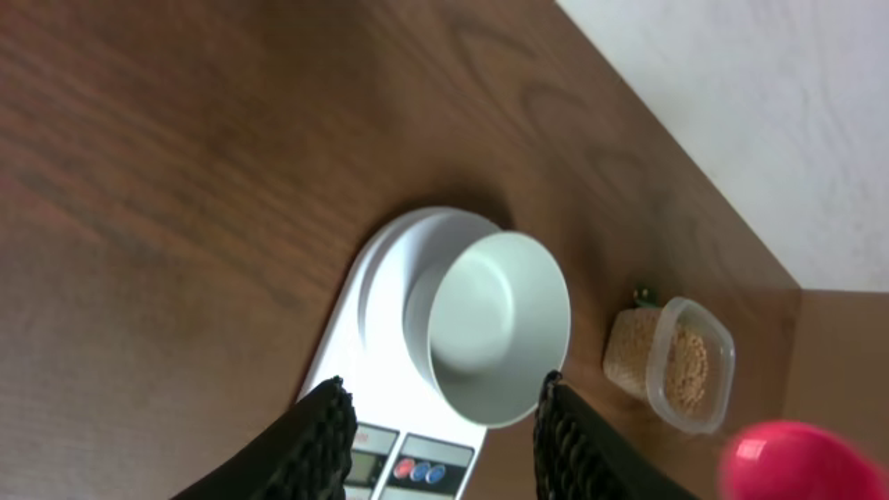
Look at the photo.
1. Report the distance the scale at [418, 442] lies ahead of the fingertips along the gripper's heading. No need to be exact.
around 6 in
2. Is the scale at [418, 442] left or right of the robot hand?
left
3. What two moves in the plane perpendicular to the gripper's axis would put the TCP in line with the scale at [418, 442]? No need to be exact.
1 in to the left, then 7 in down
